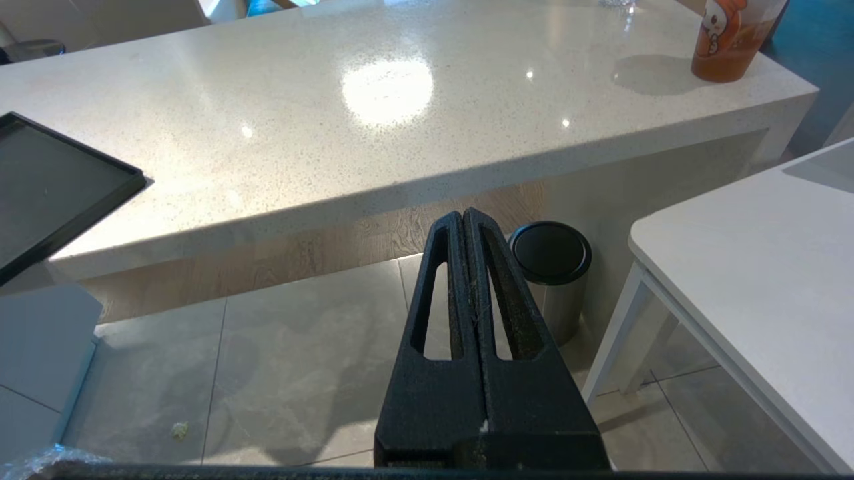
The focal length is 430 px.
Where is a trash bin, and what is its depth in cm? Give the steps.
Position in the image: (550, 247)
Edge pixels: (537, 222), (581, 311)
Apparent size = sqrt((581 - 537)^2 + (311 - 222)^2) = 99 px
Actual size: about 25.3 cm
Depth = focal length * actual size / apparent size = 430 * 25.3 / 99 = 109.9 cm
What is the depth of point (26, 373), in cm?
103.2
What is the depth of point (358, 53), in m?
0.678
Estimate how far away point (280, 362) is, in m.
1.241
